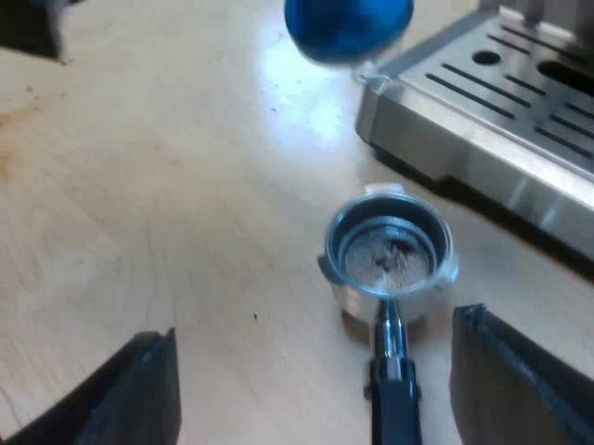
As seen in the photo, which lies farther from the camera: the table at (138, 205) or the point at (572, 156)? The table at (138, 205)
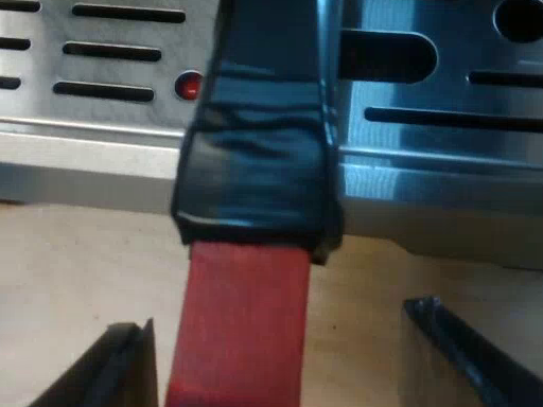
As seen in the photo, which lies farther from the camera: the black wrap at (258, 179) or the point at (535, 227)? The point at (535, 227)
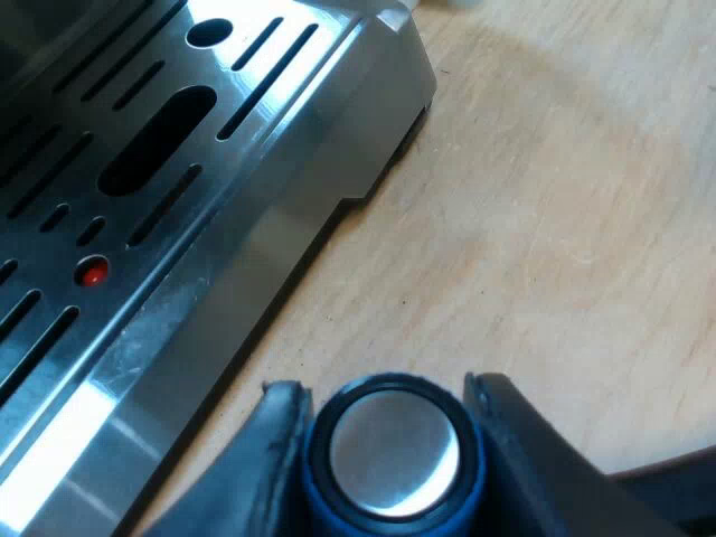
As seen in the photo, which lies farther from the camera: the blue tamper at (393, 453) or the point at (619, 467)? The point at (619, 467)
